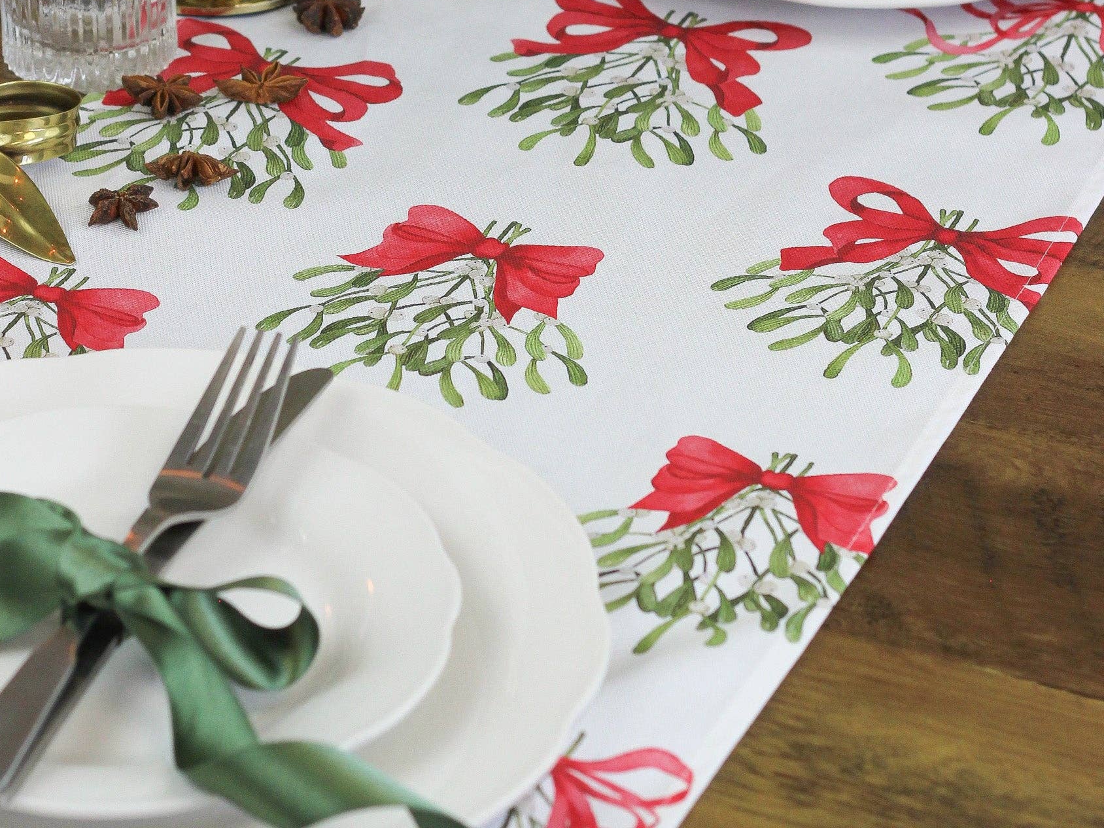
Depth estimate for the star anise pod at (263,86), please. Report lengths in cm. roughly 105.4 cm
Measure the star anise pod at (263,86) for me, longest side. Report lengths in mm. roughly 35 mm
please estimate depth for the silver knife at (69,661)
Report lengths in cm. roughly 75.2 cm
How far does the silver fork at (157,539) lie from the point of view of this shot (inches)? roughly 31.9 in
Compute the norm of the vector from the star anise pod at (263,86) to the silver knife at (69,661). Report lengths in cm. roughly 34.7 cm
